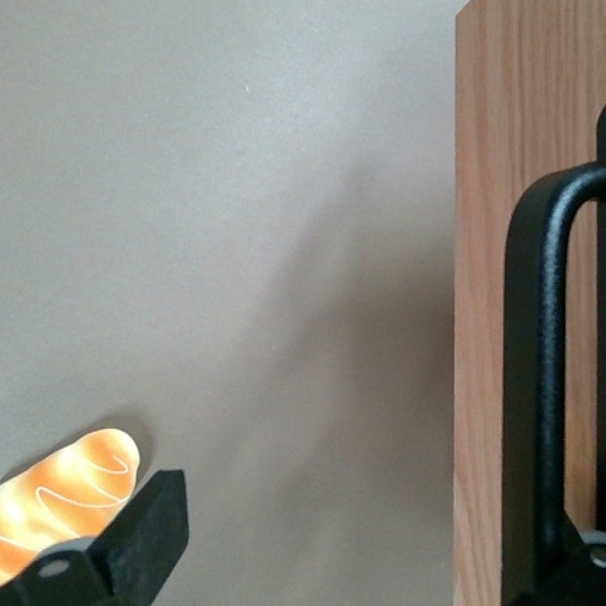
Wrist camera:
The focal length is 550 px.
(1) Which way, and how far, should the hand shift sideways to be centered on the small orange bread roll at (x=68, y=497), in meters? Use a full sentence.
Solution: The lateral move that lines the hand up with the small orange bread roll at (x=68, y=497) is 0.156 meters left.
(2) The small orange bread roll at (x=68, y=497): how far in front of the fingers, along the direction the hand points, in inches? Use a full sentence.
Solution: Along the tool axis, the small orange bread roll at (x=68, y=497) sits beyond the tool tip by 4.5 inches.
